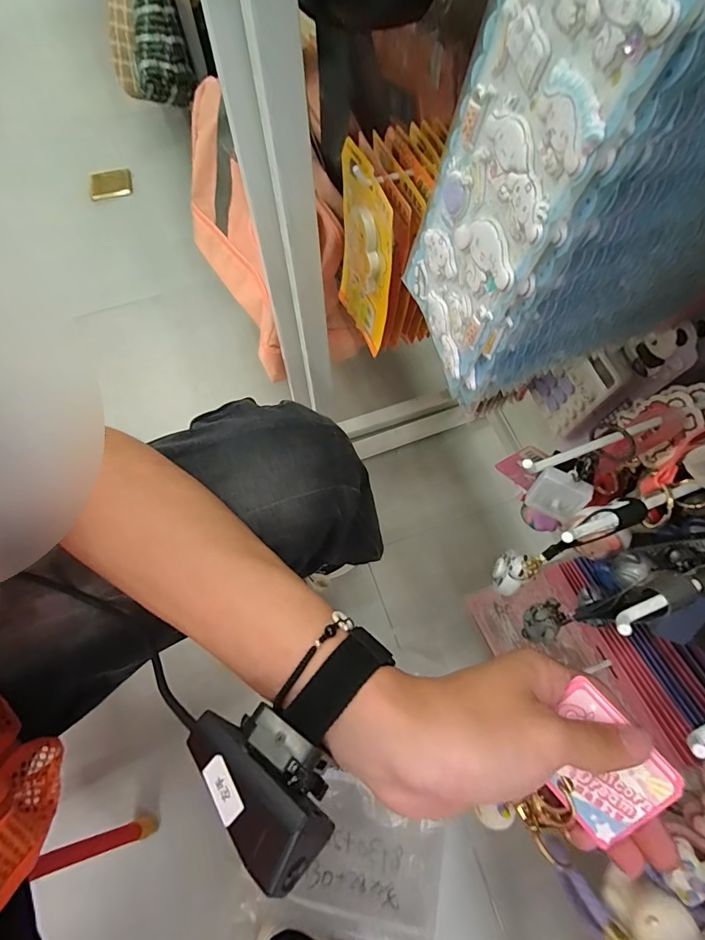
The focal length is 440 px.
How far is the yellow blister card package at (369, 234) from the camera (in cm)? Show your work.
Endpoints: (348, 139), (375, 356)
Actual size ~ 22.3 cm
Apparent size = sqrt((375 - 348)**2 + (356 - 139)**2) = 219 px
Distance from the camera = focal length * actual size / apparent size = 440 * 22.3 / 219 = 44.8 cm
